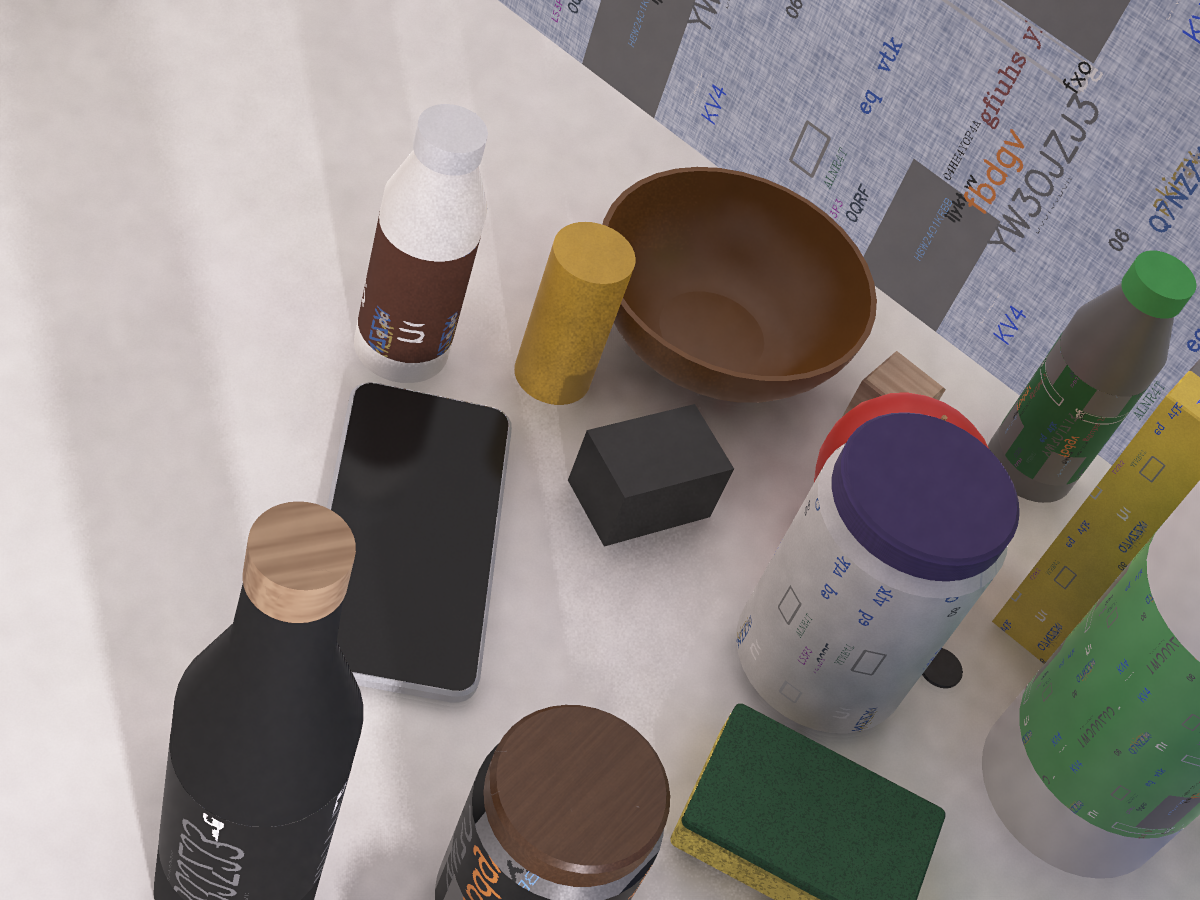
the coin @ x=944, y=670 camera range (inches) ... 31.8
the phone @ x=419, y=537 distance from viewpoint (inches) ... 30.5
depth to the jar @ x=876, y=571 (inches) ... 26.9
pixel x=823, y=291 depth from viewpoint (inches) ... 35.9
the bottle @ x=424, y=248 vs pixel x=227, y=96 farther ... pixel x=227, y=96
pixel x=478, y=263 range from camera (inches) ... 35.4
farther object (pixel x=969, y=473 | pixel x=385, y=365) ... pixel x=385, y=365
